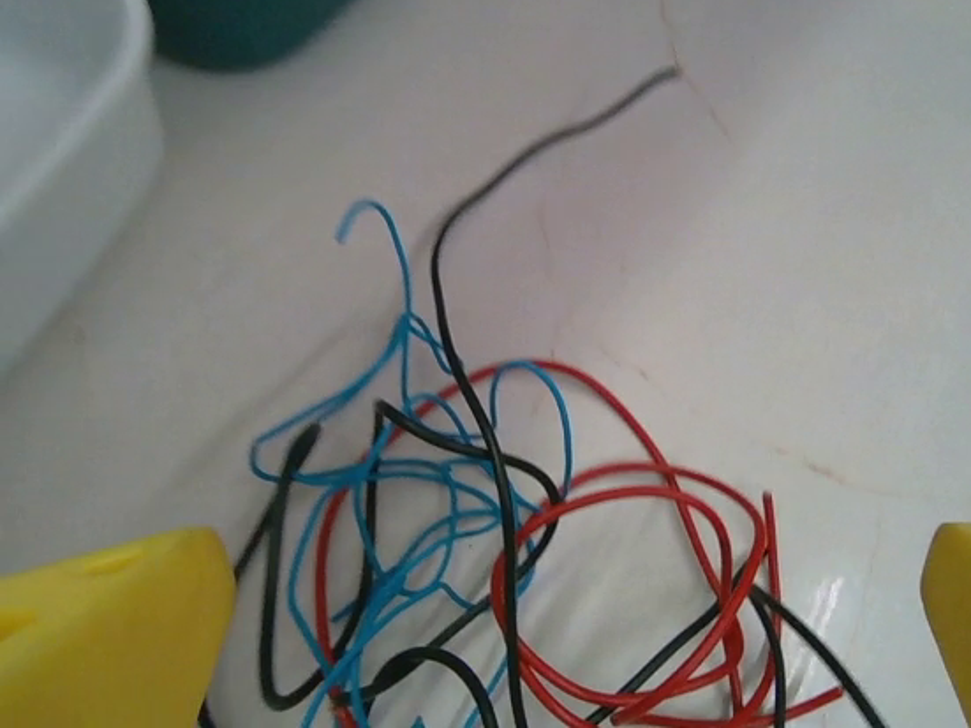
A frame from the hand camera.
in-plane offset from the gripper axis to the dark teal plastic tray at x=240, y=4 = 11.8 cm left and 6.2 cm up
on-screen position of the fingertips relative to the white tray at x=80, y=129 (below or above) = below
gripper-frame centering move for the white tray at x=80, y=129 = 13.2 cm left and 3.5 cm up
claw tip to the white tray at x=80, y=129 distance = 17.9 cm
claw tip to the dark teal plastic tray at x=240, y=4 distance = 23.6 cm
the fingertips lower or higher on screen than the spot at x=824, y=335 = lower
